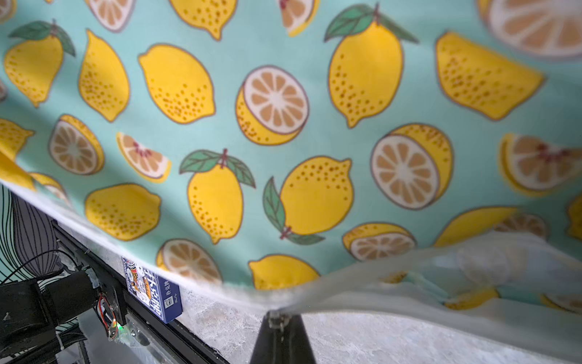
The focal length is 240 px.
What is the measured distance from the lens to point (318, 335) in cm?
15.5

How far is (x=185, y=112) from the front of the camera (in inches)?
3.43

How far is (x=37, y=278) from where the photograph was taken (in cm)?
35.9

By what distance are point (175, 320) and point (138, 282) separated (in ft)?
0.193

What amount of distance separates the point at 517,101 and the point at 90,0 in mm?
140

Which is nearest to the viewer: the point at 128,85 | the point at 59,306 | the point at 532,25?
the point at 532,25

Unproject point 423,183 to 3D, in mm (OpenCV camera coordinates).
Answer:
(45, 1, 88)

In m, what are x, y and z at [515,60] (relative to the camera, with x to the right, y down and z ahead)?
(0.059, -0.030, 0.069)

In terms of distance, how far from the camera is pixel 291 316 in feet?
0.287

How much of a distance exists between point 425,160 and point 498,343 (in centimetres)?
7.4

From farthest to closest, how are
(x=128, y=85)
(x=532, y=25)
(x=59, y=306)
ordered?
1. (x=59, y=306)
2. (x=128, y=85)
3. (x=532, y=25)

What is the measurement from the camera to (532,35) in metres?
0.066

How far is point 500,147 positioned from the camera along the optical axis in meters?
0.077

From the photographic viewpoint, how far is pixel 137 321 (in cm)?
33.3

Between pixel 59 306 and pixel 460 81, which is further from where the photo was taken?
pixel 59 306

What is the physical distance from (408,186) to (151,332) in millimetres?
370

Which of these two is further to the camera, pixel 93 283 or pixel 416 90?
pixel 93 283

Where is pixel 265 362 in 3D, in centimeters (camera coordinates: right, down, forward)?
(-0.7, 4.7, 6.7)

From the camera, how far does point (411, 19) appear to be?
73 mm

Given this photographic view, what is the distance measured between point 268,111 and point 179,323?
0.919ft

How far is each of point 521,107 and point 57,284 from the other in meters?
0.552

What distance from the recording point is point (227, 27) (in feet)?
0.266
